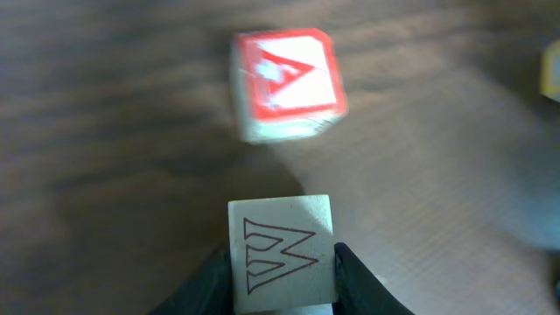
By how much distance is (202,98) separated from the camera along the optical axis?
114mm

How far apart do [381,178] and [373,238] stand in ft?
0.086

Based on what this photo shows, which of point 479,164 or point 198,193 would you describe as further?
point 479,164

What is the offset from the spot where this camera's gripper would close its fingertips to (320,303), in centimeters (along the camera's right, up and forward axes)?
(1.2, -0.8, -1.5)

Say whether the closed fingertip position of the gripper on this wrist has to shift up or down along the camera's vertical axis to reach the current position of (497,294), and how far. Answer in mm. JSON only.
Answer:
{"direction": "down", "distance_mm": 29}

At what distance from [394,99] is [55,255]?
0.149 m

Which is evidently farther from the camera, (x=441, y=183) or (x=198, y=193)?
(x=441, y=183)

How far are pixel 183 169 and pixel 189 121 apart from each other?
0.063ft

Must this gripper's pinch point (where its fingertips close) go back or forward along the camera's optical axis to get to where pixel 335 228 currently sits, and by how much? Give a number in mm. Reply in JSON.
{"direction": "forward", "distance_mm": 22}

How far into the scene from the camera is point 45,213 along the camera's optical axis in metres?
0.096

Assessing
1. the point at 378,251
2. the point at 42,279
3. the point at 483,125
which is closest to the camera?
the point at 42,279

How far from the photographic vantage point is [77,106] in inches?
4.07

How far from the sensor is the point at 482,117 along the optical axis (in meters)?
0.145

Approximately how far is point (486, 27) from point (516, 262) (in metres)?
0.125

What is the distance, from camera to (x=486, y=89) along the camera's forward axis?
0.149 m

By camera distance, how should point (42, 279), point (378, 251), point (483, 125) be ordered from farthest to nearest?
1. point (483, 125)
2. point (378, 251)
3. point (42, 279)

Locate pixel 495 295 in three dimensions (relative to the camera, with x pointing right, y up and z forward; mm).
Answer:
(98, -63, 129)

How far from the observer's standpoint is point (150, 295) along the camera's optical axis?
3.89 inches

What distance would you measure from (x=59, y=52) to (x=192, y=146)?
2.37 inches

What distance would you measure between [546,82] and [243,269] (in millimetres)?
192

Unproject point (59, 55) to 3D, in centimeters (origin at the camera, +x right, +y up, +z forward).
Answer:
(-8.3, 3.8, 10.5)

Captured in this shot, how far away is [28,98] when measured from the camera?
10.0 centimetres

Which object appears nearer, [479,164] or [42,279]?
[42,279]

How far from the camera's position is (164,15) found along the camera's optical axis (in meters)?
0.117

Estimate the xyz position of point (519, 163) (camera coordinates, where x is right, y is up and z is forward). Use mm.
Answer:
(123, -3, 146)

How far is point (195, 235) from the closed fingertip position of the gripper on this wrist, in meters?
0.033

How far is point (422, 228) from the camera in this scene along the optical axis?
0.416 ft
